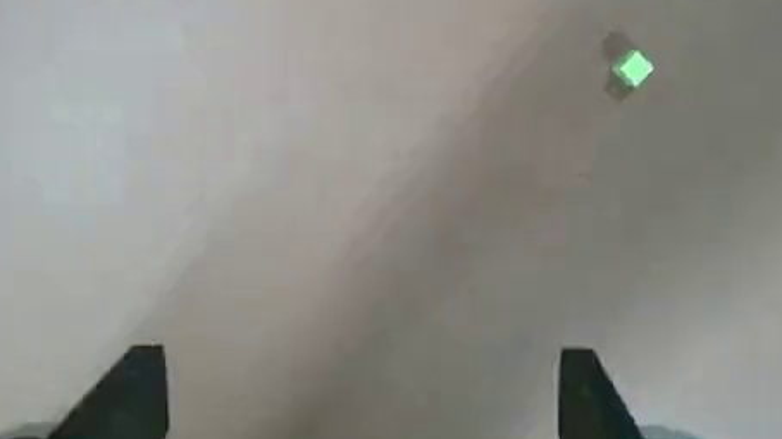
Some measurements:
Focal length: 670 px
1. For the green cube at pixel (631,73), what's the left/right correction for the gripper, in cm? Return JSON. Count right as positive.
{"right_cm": 18.4}
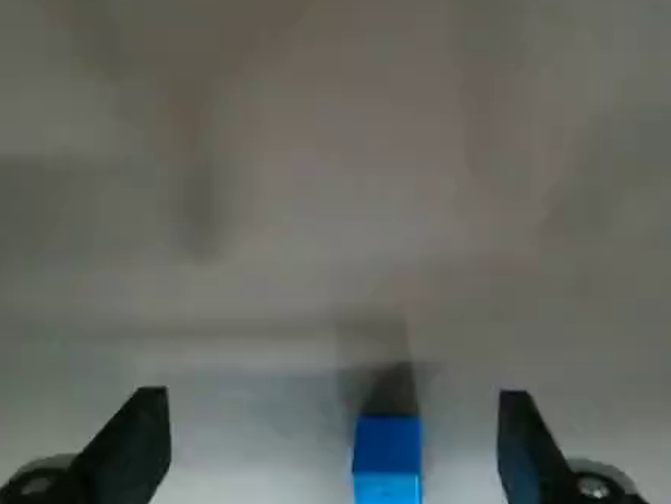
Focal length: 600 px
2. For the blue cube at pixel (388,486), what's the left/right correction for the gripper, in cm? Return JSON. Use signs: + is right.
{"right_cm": 1.4}
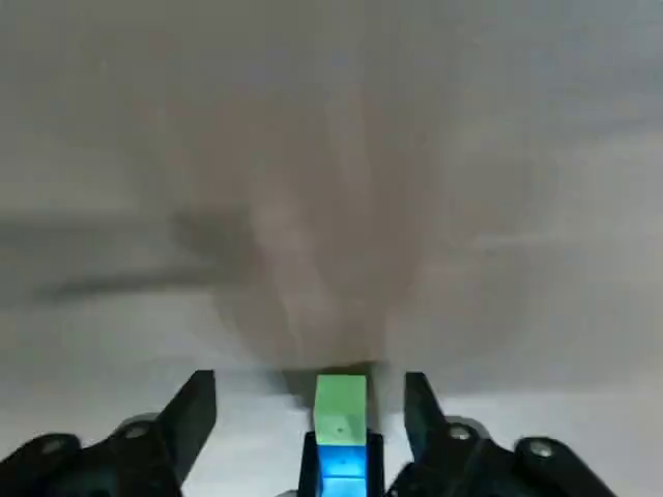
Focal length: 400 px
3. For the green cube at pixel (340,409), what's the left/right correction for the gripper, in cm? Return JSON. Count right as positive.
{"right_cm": 1.1}
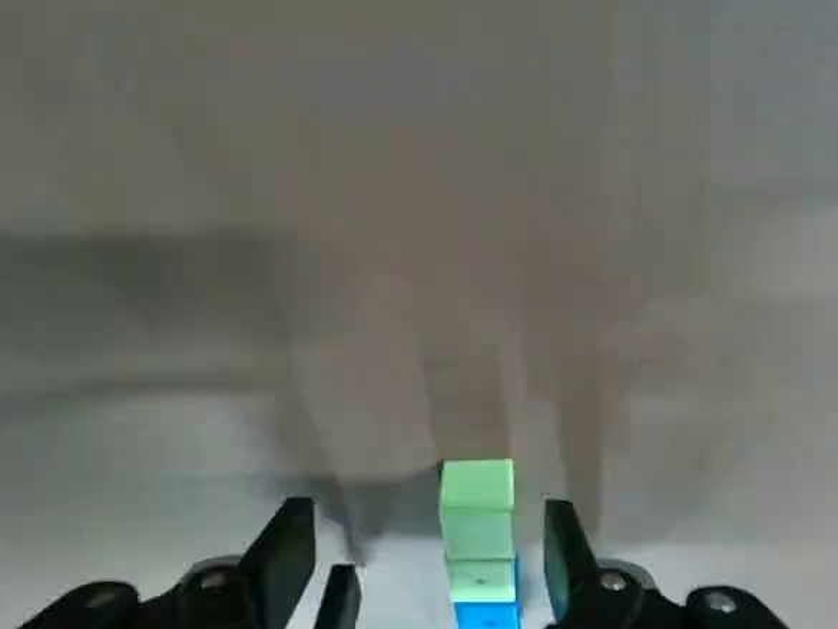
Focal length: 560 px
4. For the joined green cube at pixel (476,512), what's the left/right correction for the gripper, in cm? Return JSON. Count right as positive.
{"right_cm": 1.2}
